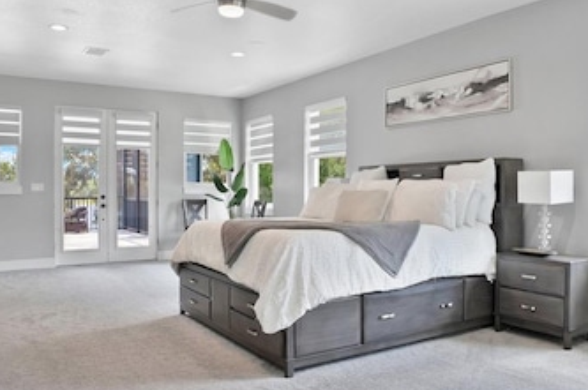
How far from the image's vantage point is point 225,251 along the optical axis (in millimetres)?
4142

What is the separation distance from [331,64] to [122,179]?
3.81 metres

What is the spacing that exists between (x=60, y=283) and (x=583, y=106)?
5.94 m

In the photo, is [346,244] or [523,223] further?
[523,223]

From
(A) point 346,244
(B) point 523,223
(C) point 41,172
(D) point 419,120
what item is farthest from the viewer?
(C) point 41,172

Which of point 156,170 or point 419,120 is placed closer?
point 419,120

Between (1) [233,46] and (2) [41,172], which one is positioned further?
(2) [41,172]

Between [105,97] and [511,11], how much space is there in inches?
241

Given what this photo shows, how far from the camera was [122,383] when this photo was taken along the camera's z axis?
3.35 meters

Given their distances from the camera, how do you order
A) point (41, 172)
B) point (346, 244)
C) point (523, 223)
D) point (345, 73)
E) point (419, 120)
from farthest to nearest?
point (41, 172), point (345, 73), point (419, 120), point (523, 223), point (346, 244)

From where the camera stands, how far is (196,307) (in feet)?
15.6

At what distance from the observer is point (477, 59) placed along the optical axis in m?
5.07

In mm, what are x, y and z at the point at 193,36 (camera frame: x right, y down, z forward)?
(-1002, -1619, 5872)

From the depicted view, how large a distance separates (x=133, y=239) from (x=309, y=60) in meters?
4.14

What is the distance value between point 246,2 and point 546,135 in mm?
2589

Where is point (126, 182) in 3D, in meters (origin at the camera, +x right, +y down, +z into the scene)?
(-2.51, -0.19, 8.86)

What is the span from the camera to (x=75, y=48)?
6467 millimetres

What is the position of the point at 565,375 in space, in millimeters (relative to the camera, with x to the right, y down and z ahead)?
(1661, 1098, 3267)

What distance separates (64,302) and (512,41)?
4.88m

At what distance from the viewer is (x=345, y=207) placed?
495 cm

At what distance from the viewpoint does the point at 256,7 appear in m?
4.00

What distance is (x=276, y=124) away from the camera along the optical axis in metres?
8.59

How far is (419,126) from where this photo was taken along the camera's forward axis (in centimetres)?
578
